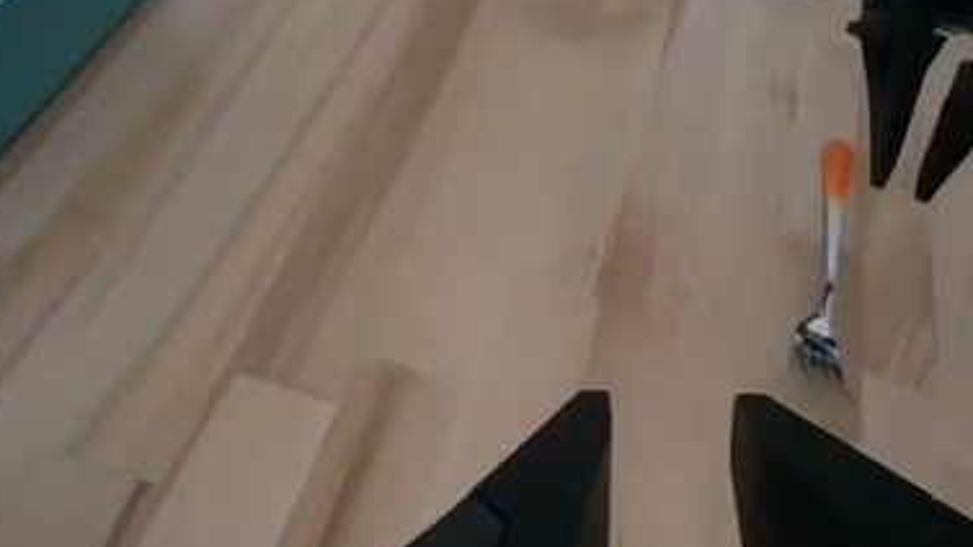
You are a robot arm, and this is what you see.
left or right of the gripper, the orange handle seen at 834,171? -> Right
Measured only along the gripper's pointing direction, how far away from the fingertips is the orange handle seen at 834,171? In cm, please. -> 40 centimetres
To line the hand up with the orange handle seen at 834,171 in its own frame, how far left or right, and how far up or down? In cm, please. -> Right 13 centimetres, down 5 centimetres
